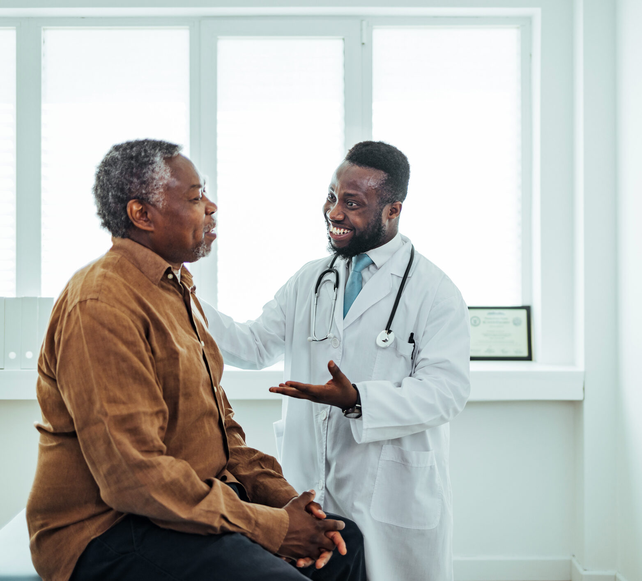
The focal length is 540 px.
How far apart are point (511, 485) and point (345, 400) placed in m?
1.49

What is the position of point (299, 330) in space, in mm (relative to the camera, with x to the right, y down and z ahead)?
(-71, 132, 1792)

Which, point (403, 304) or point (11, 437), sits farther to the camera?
point (11, 437)

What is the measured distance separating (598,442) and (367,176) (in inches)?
64.1

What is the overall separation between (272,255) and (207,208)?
49.9 inches

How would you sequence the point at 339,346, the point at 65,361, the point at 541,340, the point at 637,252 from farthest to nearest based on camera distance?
the point at 541,340 → the point at 637,252 → the point at 339,346 → the point at 65,361

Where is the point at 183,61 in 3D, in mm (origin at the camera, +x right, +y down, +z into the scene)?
(-675, -1122, 2645)

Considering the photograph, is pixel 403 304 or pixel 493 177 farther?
pixel 493 177

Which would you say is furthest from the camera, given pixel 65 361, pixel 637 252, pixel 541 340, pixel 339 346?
pixel 541 340

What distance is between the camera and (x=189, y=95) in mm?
2615

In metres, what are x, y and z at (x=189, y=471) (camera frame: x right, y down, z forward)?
(-0.26, 0.36, 1.07)

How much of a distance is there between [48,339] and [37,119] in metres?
1.95

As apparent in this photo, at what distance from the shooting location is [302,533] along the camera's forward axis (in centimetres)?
120

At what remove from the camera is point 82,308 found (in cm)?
103

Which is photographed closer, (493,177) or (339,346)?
(339,346)

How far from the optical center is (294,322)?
6.03 ft

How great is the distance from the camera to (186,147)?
260 centimetres

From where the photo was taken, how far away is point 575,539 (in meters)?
2.47

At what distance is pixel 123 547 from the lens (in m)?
1.06

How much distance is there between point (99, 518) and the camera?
1085 millimetres

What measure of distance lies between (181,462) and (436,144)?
83.6 inches

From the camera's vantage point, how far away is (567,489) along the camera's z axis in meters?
2.50

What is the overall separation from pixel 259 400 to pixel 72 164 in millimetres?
1468
